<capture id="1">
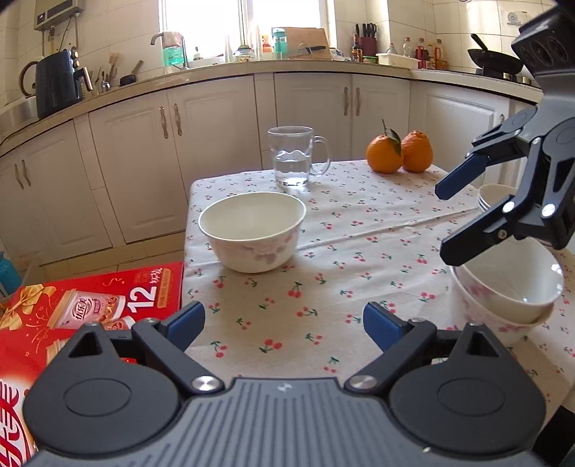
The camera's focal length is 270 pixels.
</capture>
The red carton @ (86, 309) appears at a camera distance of 26.0 centimeters.
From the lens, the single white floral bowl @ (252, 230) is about 31.1 centimeters away.
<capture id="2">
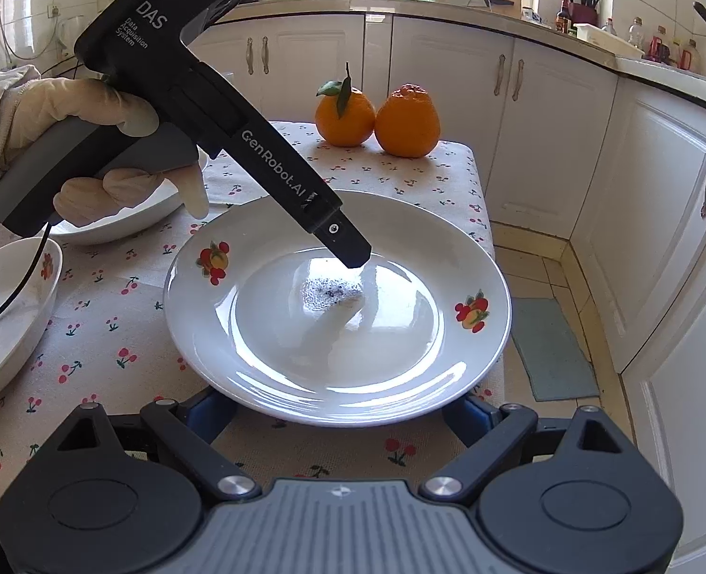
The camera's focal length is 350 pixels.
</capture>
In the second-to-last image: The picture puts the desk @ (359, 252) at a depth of 29.5 centimeters.
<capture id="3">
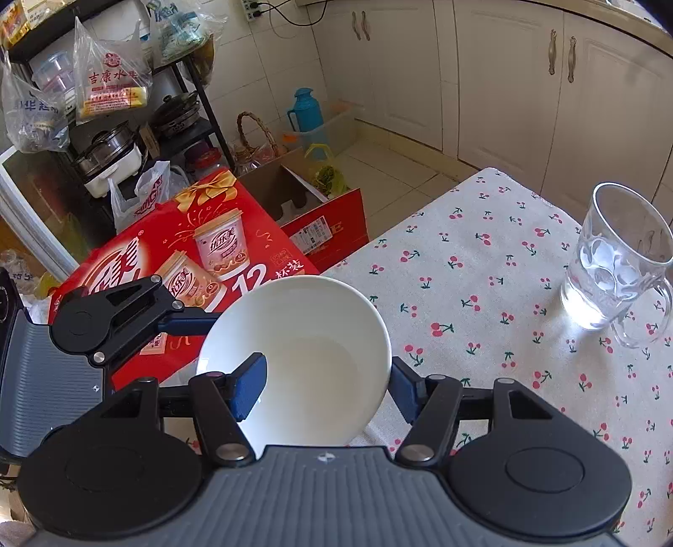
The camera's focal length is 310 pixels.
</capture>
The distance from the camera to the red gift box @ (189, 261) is 36.9 centimeters.
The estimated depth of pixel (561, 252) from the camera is 23.5 centimeters.
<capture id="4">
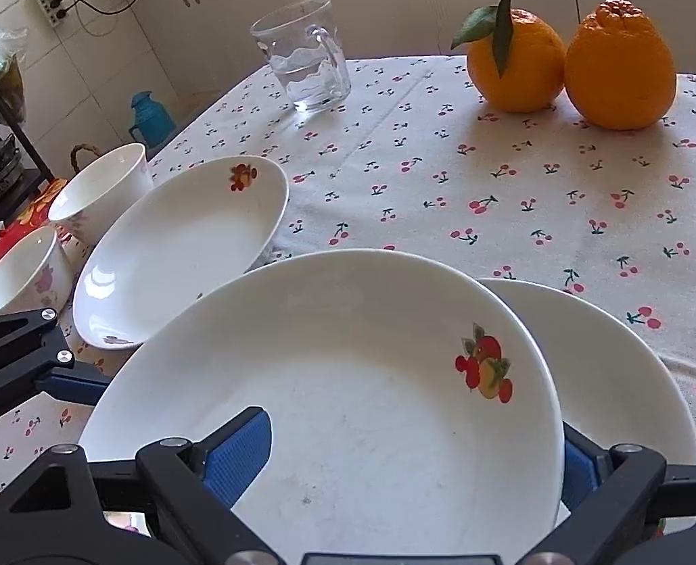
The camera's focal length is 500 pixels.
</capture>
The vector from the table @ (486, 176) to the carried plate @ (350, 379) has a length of 20.1 centimeters.
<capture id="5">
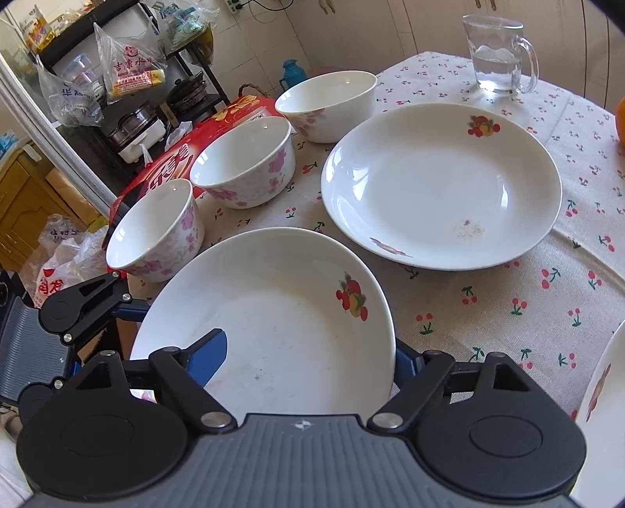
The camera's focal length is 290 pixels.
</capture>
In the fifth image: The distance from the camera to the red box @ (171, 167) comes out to 51.0 centimeters.
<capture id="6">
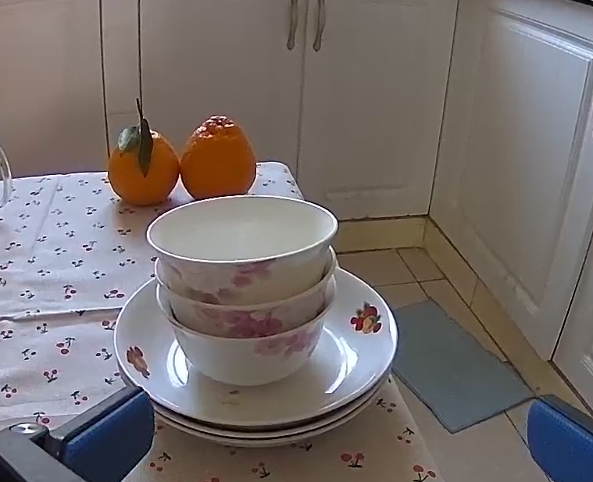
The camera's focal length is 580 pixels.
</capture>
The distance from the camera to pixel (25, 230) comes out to 55.5 centimeters.
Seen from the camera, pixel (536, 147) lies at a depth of 105.2 centimeters.
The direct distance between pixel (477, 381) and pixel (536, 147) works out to 49.9 centimeters.
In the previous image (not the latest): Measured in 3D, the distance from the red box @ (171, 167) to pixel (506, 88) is 57.5 centimeters.
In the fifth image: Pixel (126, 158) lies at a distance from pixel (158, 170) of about 70.6 centimeters.
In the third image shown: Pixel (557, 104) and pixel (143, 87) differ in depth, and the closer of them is pixel (557, 104).
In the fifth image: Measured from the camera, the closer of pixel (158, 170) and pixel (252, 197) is pixel (252, 197).
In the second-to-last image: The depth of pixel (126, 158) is 101.2 centimeters.
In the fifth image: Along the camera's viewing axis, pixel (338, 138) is 27.1 centimeters out.
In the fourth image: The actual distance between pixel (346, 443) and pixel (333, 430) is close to 0.7 centimeters.
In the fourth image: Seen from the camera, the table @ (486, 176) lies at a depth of 31.7 centimeters.
